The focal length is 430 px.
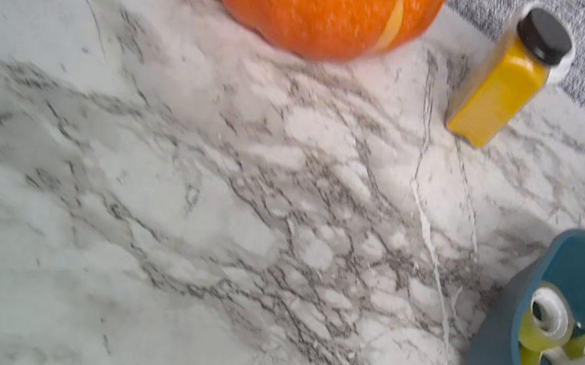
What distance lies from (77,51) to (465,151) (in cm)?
29.3

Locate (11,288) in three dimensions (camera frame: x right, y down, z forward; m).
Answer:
(-0.130, 0.049, 0.222)

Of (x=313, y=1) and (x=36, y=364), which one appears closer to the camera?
(x=36, y=364)

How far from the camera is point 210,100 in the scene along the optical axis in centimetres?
31.4

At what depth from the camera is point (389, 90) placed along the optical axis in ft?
1.253

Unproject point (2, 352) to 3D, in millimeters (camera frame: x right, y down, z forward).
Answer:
(-128, 73, 207)

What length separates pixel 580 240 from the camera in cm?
28.4

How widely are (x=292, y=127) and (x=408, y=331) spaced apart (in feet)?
0.519

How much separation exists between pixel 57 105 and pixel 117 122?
0.030 meters

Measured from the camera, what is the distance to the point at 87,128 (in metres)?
0.276

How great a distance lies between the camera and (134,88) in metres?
0.300

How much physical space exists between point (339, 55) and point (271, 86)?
0.174 feet

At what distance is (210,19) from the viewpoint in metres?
0.350

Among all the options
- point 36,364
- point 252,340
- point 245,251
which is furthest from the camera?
point 245,251

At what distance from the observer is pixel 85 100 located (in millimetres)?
284

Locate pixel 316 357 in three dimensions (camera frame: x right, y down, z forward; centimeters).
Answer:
(1.5, 9.8, 24.6)

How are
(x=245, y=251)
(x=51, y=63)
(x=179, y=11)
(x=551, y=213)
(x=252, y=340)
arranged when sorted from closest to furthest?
(x=252, y=340), (x=245, y=251), (x=51, y=63), (x=179, y=11), (x=551, y=213)

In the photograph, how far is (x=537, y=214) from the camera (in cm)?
37.3

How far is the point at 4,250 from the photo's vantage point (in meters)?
0.230

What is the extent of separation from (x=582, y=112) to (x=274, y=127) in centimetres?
38.6

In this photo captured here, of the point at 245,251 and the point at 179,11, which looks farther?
the point at 179,11

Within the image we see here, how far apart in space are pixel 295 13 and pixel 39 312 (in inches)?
8.46
